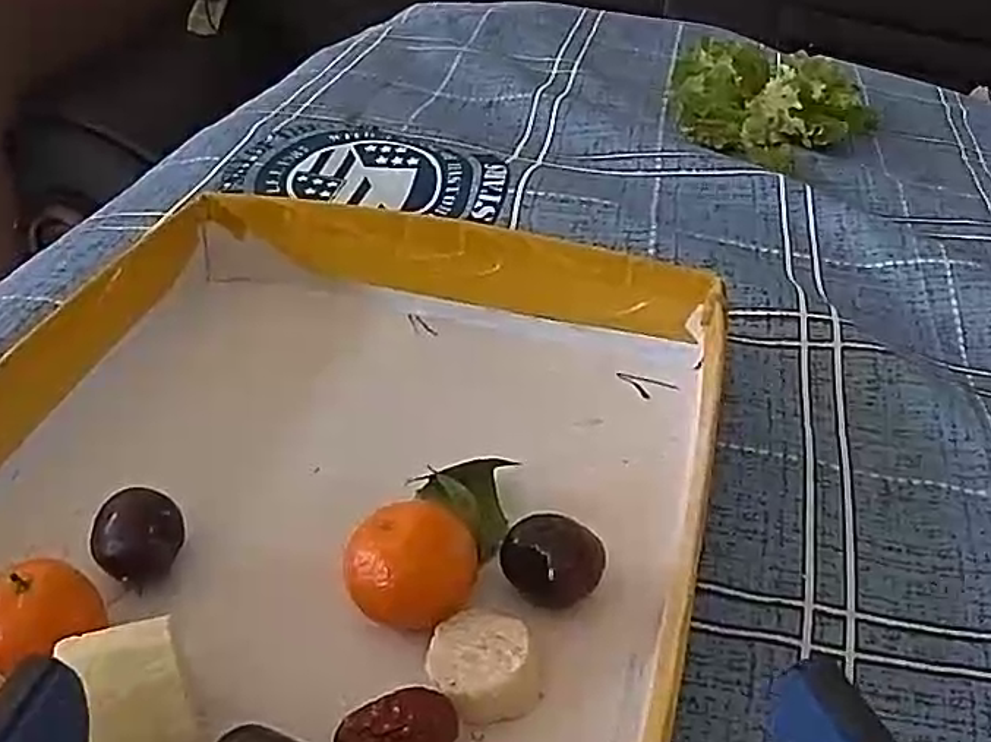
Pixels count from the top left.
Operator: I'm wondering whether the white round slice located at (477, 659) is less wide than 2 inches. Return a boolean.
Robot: true
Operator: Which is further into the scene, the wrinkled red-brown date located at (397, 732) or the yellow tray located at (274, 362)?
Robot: The yellow tray is further away.
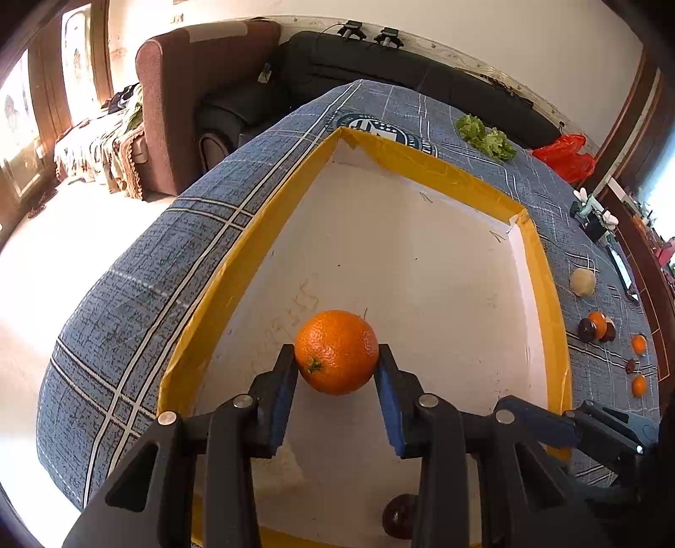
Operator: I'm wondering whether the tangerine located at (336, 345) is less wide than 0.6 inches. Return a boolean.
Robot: false
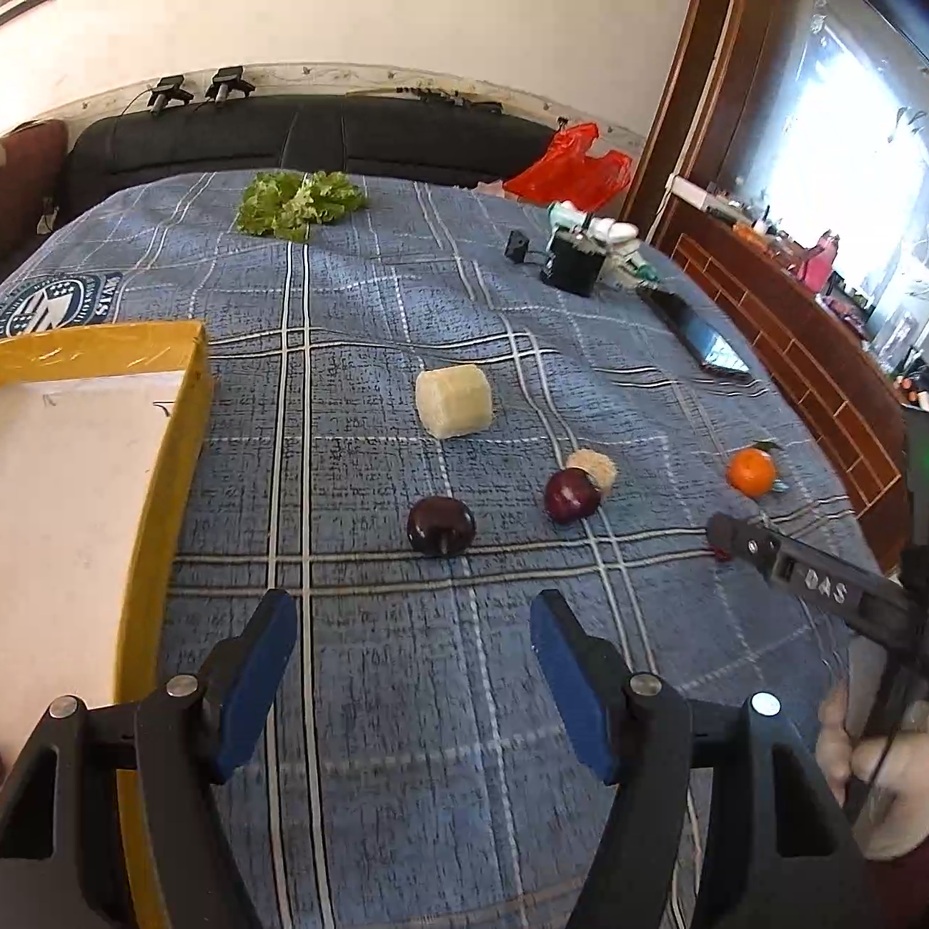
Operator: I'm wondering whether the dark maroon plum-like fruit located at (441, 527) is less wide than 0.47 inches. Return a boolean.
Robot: false
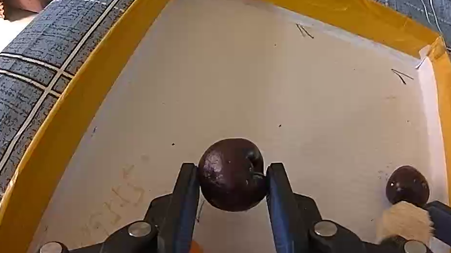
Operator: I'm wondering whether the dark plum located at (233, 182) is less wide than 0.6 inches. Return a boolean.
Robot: false
